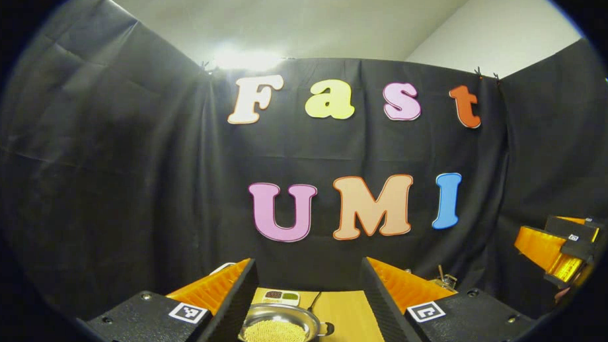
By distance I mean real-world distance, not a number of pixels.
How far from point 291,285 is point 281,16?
1673 mm

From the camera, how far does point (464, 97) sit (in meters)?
0.81

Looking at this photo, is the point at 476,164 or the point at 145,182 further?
the point at 476,164

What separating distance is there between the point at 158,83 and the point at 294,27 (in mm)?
904

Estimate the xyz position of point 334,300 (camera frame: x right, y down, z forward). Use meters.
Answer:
(0.124, 0.634, 0.743)

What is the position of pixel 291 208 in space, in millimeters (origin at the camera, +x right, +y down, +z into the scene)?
(-52, 180, 872)

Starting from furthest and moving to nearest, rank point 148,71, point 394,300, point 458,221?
point 458,221, point 148,71, point 394,300

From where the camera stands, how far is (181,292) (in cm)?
7.8

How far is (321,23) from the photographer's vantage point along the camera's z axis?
1.02 meters

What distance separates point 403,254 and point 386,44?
1447 millimetres

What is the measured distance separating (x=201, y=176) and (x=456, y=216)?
1240 mm

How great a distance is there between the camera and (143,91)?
0.63m

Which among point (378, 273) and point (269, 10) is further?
point (269, 10)

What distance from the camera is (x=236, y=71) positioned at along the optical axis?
1.05 m

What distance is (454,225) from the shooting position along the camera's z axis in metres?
0.79

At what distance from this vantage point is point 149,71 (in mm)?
646

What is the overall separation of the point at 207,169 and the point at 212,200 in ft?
0.57

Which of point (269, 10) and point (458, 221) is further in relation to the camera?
point (269, 10)

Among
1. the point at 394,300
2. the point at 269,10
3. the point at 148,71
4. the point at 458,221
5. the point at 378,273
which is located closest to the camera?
the point at 394,300

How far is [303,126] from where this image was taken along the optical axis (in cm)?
91.1

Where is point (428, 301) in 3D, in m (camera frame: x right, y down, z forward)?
(0.058, 0.071, 0.068)

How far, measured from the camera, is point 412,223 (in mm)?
808

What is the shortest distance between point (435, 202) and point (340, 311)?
668 mm
